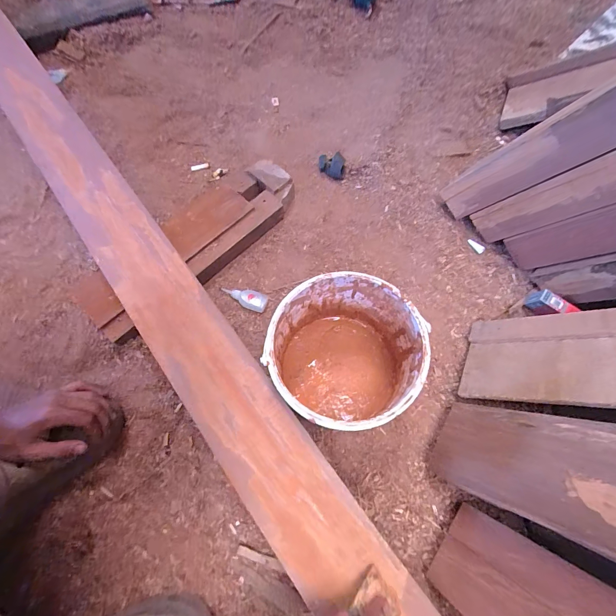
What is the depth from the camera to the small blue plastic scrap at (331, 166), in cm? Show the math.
Opposite edges: (337, 151), (337, 180)
Physical span across the view ≈ 6.1 cm
Span in the image = 180 − 151 = 29 px
Focal length ≈ 320 px
Distance = focal length × physical span ÷ span in the image = 320 × 6.1 ÷ 29 = 67.3 cm
